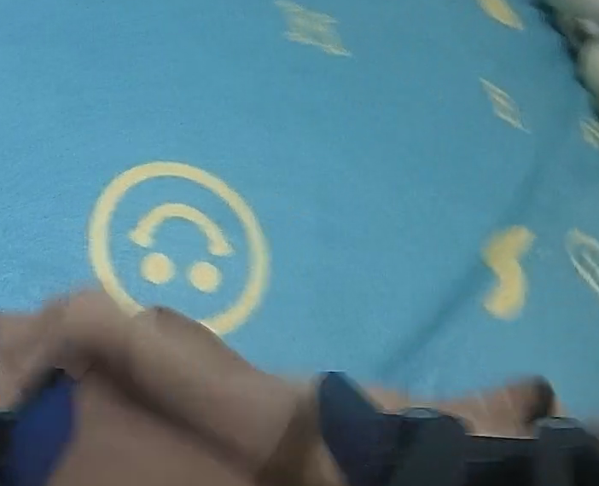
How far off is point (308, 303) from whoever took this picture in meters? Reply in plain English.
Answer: Approximately 0.257 m.
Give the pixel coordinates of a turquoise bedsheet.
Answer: (65, 48)
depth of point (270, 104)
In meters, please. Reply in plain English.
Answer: Approximately 0.318 m.
